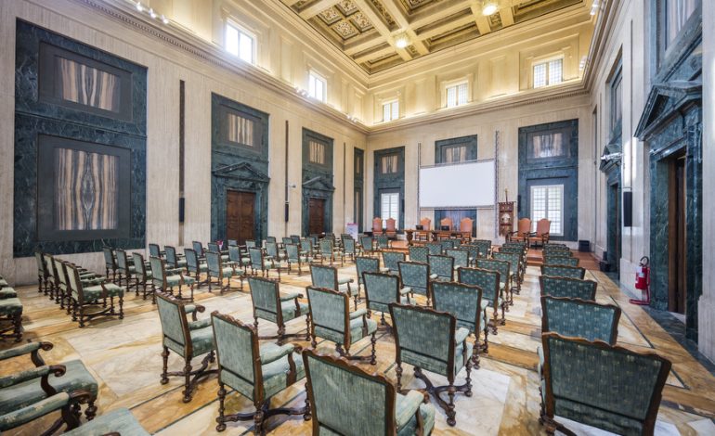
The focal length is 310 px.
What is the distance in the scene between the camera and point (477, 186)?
14898mm

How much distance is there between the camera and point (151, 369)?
9.86 feet

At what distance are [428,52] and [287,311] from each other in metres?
16.5

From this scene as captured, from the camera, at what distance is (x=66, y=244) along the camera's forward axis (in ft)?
24.5

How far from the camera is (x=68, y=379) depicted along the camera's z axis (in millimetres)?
2080

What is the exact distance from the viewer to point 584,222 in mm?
12547

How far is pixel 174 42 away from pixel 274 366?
35.6ft

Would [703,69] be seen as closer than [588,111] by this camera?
Yes

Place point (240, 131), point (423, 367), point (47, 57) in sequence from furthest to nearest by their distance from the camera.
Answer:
point (240, 131) > point (47, 57) > point (423, 367)

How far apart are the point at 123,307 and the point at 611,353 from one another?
621 cm

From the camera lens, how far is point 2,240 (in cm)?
651

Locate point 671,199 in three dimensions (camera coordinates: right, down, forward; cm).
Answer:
(517, -30, 503)

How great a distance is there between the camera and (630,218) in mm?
6375

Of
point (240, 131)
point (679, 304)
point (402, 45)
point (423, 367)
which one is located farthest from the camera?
point (402, 45)

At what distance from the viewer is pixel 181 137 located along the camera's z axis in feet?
31.7

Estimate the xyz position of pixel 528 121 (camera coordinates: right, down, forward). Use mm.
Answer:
(7802, -4419, 13922)

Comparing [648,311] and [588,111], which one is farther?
[588,111]

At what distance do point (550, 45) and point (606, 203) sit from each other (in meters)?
8.33

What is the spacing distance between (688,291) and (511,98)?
12192mm

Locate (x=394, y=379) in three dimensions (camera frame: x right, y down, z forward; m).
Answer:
(0.34, 1.50, 2.82)

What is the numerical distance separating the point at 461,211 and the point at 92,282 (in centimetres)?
1435

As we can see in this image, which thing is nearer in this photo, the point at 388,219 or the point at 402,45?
the point at 402,45

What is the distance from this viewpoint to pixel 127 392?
2609 millimetres
